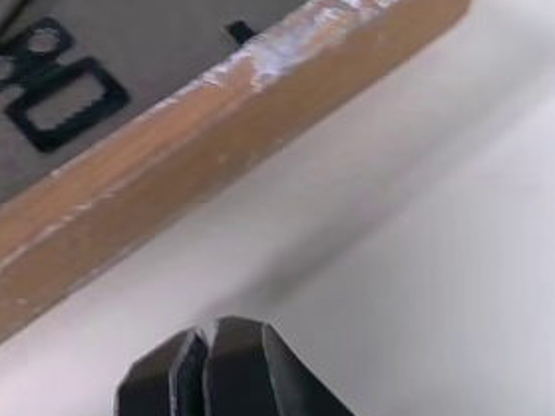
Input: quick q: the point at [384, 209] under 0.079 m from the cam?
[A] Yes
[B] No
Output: B
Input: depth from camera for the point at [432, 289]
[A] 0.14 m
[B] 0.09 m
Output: A
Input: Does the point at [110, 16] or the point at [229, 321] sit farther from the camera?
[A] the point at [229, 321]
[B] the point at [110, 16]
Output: B
